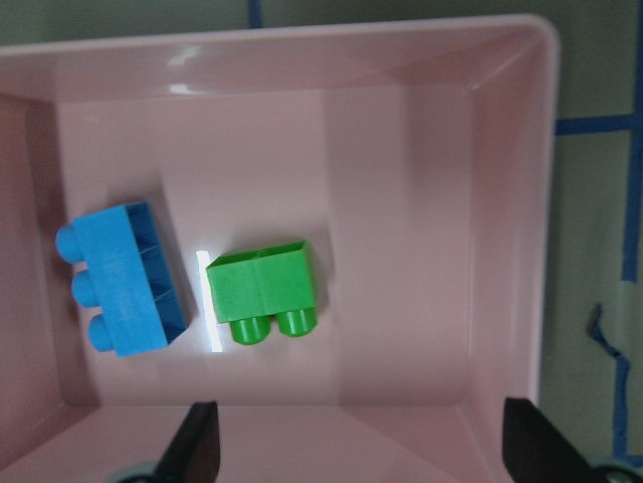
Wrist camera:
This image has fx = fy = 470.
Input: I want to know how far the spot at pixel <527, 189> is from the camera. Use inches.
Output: 9.0 in
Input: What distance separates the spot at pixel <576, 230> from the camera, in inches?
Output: 12.0 in
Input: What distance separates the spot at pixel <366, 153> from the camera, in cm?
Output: 30.1 cm
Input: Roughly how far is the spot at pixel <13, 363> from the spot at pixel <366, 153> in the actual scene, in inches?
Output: 10.7 in
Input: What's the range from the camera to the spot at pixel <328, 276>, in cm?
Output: 31.6 cm
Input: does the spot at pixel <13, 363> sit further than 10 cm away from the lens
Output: Yes
